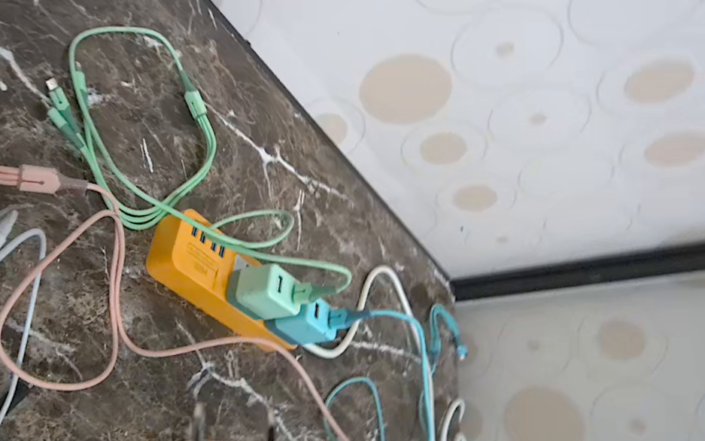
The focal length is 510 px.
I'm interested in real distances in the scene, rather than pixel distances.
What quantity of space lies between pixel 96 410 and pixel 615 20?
22.49 inches

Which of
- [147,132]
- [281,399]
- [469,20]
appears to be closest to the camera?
[147,132]

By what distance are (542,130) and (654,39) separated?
0.14 metres

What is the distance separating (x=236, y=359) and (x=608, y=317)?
0.65 m

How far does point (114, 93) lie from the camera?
14.11 inches

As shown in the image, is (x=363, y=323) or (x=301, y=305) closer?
(x=301, y=305)

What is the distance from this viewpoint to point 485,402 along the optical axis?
2.926 feet

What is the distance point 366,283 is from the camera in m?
0.65

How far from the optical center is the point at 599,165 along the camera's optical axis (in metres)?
0.73

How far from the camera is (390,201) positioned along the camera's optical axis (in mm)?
820

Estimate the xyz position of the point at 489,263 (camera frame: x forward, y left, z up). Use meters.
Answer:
(0.942, -0.216, -0.068)

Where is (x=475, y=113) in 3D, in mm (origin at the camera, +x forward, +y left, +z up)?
(668, -140, 122)

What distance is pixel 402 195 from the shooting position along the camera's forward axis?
806 millimetres

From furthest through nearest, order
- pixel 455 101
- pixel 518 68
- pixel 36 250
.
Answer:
pixel 455 101 → pixel 518 68 → pixel 36 250

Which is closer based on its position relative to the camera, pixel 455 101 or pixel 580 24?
pixel 580 24

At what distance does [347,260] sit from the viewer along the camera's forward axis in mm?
622

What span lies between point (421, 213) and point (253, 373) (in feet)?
1.53

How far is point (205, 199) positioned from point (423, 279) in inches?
18.21

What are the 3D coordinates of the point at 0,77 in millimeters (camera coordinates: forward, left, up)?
(278, 224, 86)

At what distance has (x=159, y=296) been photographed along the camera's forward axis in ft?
1.18

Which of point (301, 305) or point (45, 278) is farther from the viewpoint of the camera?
point (301, 305)

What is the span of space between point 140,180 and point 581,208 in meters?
0.64

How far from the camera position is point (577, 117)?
2.196 feet
